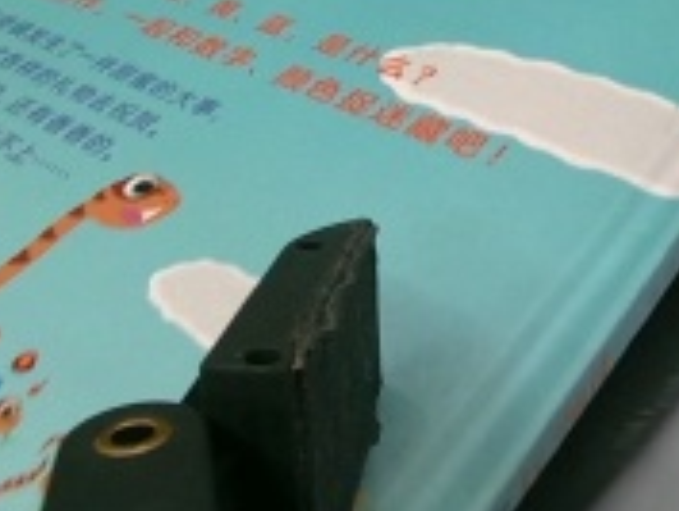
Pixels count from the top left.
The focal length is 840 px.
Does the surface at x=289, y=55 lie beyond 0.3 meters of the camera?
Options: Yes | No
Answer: No
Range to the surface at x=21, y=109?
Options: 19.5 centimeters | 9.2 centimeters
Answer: 19.5 centimeters
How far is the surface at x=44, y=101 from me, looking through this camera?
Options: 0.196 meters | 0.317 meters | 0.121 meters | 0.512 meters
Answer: 0.196 meters
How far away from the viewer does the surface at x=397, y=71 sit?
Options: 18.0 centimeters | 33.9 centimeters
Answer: 18.0 centimeters
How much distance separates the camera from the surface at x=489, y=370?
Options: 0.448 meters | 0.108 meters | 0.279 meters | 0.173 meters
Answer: 0.108 meters
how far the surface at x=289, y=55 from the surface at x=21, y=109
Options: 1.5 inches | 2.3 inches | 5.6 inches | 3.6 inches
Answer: 2.3 inches
